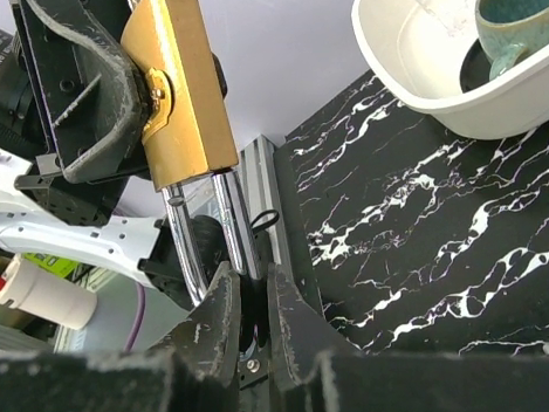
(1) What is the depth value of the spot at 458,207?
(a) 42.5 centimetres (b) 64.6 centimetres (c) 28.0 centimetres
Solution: (a)
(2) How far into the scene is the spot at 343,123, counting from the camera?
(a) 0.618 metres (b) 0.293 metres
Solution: (a)
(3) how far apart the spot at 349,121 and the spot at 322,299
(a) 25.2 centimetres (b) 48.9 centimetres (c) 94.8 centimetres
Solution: (a)
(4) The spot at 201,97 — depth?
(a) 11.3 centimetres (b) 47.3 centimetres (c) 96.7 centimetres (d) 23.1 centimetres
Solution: (a)
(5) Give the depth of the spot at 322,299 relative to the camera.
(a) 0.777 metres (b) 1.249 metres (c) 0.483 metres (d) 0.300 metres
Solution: (c)
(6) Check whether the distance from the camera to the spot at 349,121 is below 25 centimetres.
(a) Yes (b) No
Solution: (b)
